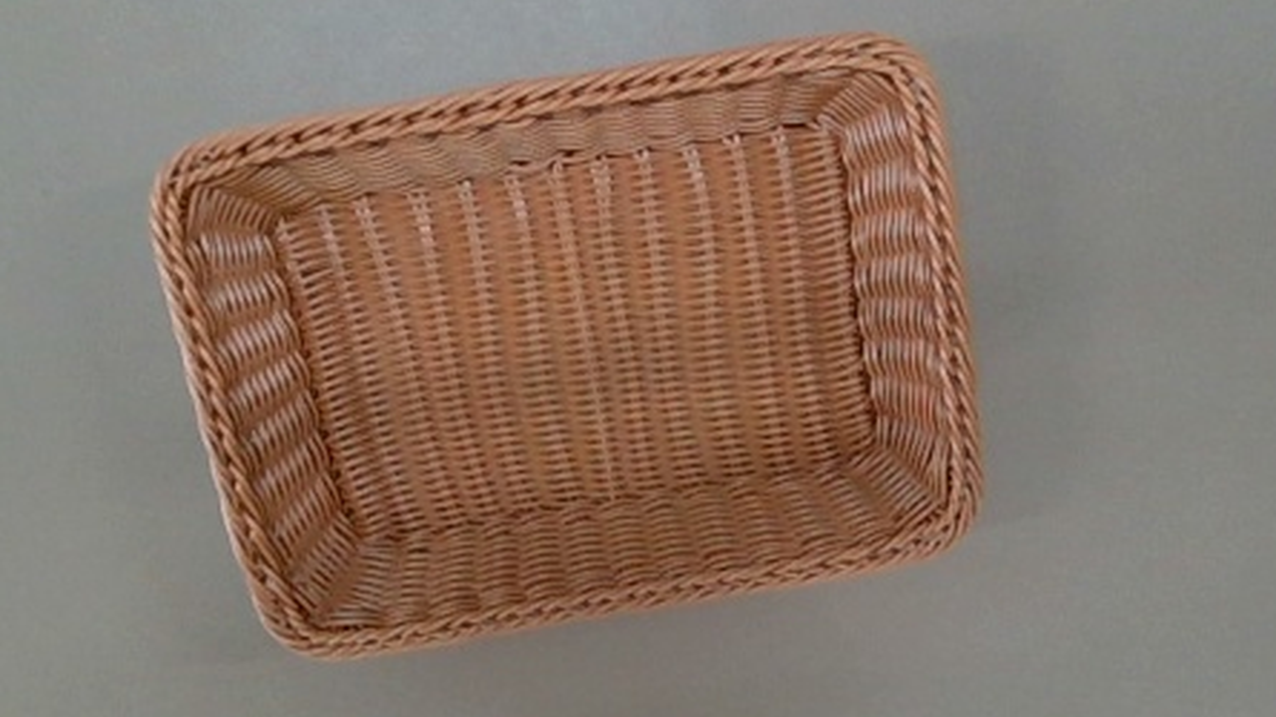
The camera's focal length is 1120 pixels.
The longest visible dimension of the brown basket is 34.0cm.
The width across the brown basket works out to 24.2cm.
